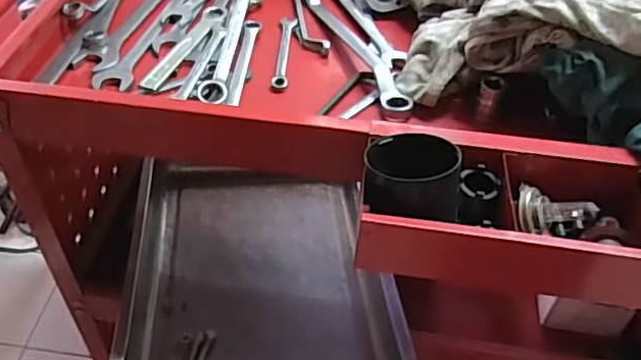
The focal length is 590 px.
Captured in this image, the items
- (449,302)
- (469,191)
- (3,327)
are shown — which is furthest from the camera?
(3,327)

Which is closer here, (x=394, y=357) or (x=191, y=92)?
(x=191, y=92)

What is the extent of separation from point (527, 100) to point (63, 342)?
2.907 feet

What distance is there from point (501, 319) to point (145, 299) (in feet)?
1.39

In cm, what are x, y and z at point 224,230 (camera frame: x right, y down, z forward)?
(-12.1, 6.3, 74.6)

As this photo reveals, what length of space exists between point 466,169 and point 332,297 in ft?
0.99

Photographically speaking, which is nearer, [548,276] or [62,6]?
[62,6]

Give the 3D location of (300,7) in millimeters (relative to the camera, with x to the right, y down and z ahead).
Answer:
(-22, -190, 641)

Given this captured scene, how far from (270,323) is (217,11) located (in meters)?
0.35

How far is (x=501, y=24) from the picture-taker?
484 millimetres

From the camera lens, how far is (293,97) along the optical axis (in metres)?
0.55

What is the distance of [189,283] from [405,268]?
0.892 feet

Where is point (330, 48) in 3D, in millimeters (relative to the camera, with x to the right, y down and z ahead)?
(10, -134, 598)

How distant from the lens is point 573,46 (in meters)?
0.46

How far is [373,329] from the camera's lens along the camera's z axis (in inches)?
25.51

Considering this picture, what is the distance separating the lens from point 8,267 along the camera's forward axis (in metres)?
1.14

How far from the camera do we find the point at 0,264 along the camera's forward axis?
1139 millimetres

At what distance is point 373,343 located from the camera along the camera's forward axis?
64.3 centimetres

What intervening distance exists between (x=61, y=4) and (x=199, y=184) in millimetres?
301

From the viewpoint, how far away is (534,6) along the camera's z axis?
0.46 meters

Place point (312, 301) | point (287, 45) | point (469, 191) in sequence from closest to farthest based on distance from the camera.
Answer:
point (469, 191), point (287, 45), point (312, 301)

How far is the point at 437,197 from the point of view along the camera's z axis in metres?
0.42

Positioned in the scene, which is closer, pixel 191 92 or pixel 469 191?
pixel 469 191
